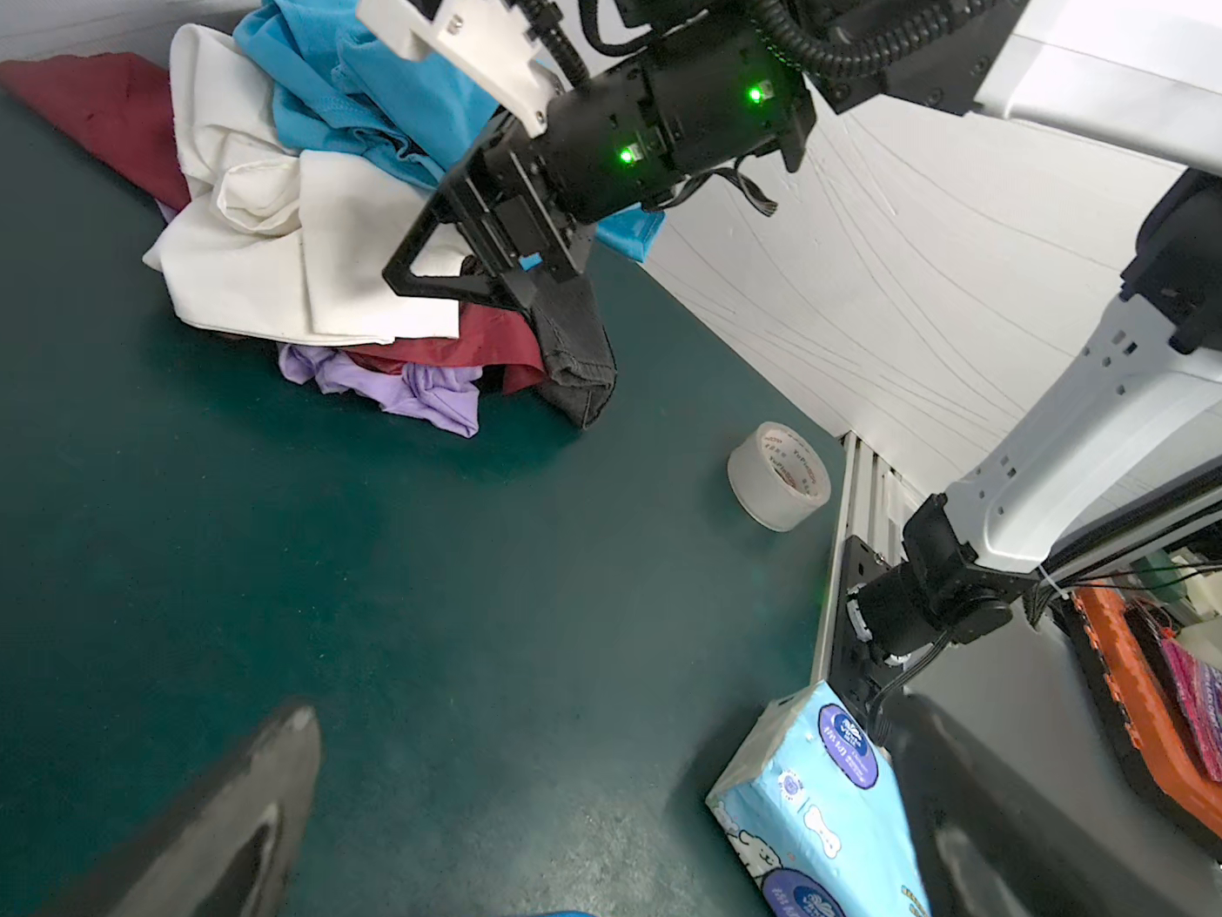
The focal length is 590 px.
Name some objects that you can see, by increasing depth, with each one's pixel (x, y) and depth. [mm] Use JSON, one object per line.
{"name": "white cloth", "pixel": [271, 241], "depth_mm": 352}
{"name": "purple cloth", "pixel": [446, 398], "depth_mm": 416}
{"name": "white tape roll", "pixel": [775, 475], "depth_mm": 572}

